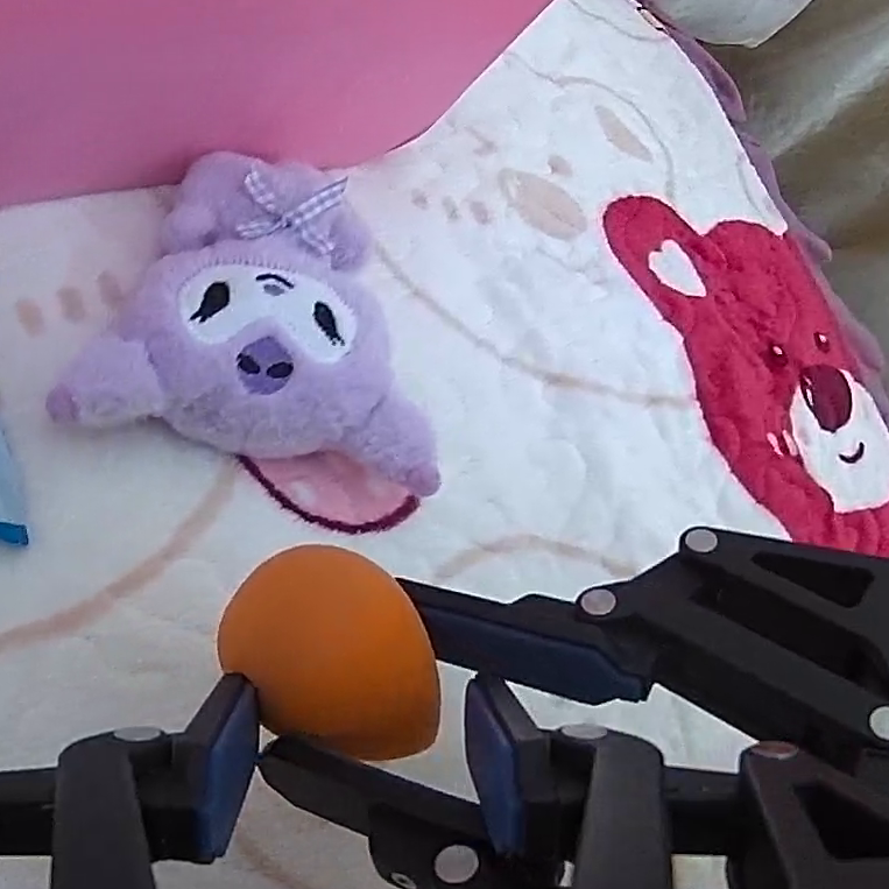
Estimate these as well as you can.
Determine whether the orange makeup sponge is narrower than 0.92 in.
no
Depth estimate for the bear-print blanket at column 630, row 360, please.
Close to 13.6 in.
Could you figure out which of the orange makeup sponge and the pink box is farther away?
That's the pink box.
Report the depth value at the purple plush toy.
Estimated at 9.0 in.
